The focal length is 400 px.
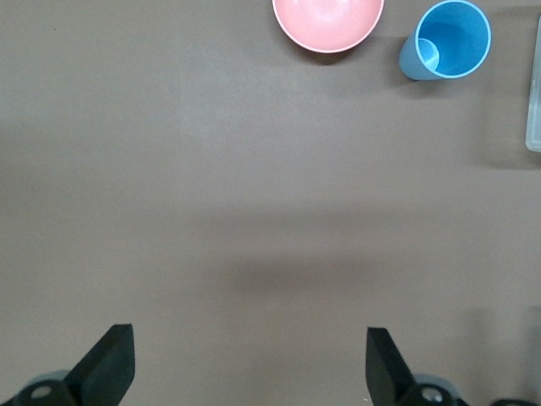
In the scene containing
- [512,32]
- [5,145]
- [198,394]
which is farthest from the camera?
[198,394]

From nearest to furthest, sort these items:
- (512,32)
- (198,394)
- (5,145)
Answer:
(512,32) < (5,145) < (198,394)

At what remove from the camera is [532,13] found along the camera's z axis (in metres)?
0.510

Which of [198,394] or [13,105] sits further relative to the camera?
[198,394]

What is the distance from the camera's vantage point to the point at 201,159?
54.7 cm

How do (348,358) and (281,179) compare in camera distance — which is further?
(348,358)

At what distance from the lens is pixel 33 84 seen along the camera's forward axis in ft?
1.760

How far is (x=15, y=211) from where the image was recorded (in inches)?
22.16

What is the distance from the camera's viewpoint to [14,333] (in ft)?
1.936

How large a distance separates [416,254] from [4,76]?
62.0 cm

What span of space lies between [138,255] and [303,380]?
304mm

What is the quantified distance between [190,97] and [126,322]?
0.337 metres

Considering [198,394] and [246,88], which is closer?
[246,88]

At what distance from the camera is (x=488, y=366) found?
584 mm

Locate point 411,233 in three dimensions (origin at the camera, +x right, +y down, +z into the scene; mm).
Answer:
(200, 43, 557)

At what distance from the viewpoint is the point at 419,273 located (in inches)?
22.25

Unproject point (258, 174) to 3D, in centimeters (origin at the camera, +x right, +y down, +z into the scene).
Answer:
(-1.7, -4.0, 54.8)

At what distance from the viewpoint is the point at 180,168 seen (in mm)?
549

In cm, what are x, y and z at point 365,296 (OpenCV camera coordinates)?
(13.7, 13.4, 57.1)

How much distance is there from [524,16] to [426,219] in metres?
0.300

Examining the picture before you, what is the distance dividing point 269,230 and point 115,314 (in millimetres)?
257

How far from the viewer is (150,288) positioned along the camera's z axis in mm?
575

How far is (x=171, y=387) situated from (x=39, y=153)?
1.268 ft
